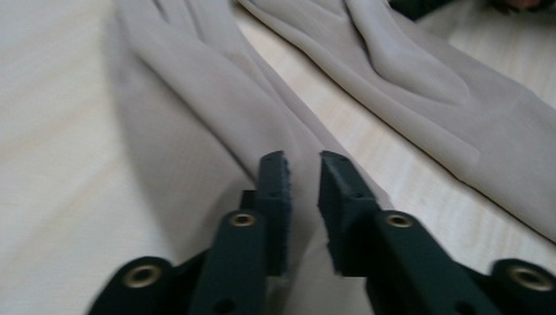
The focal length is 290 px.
What's the distance to the surface at (294, 24) from the camera position, in cm? No need to be exact.
around 18 centimetres
The surface at (345, 105) and the surface at (554, 127): distance, in cm? No need to be exact.
around 12 centimetres
I want to know how far the surface at (137, 230) is from the camera. Give it in cm. No need to be exact.
around 12 centimetres
Between the surface at (175, 298) and the surface at (554, 189), which is nearer the lens?
the surface at (175, 298)
Compute the depth of the surface at (554, 127) in camera coordinates. Give it in cm. No need to be exact.
around 17 centimetres
If I'm looking through this camera, how far away is the surface at (345, 105), in cm? No need to be exact.
around 16 centimetres
